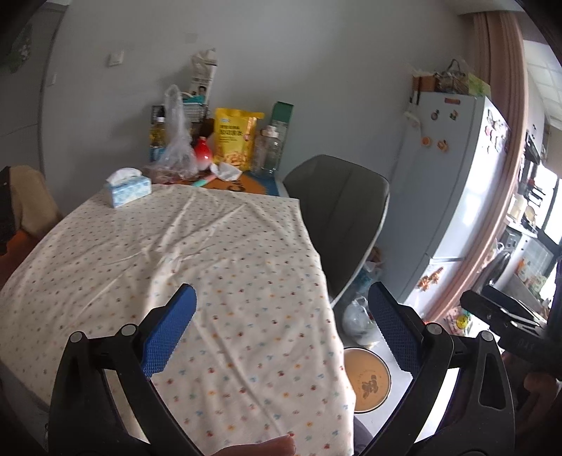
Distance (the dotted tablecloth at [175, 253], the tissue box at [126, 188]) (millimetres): 304
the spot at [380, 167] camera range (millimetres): 1201
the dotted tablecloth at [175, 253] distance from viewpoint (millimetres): 388
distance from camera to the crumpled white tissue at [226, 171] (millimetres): 865
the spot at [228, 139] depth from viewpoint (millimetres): 849
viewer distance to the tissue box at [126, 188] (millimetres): 498
